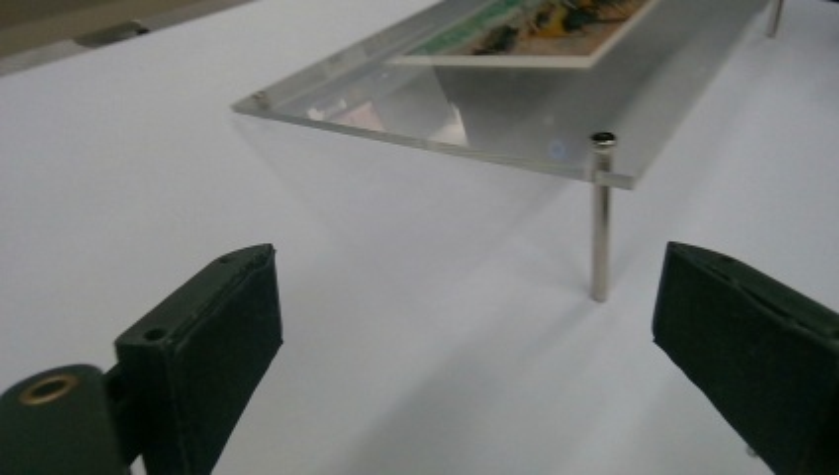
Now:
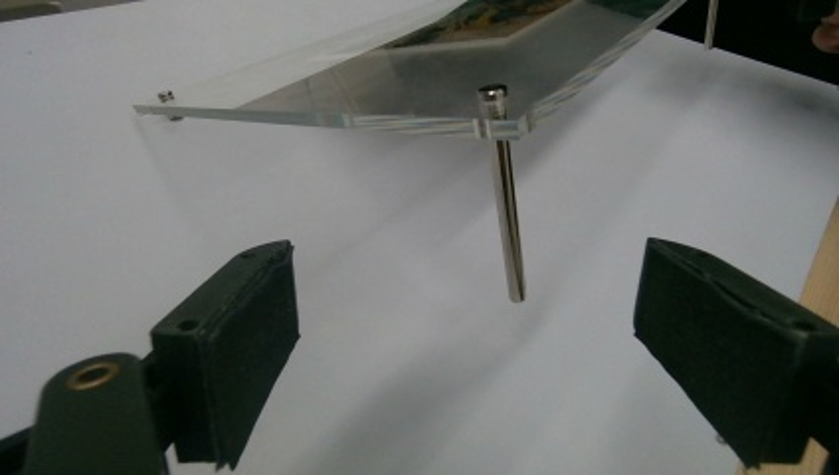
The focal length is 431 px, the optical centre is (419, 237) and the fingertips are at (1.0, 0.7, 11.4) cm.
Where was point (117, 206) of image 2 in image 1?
[230, 195]
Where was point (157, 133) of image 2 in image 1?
[256, 130]
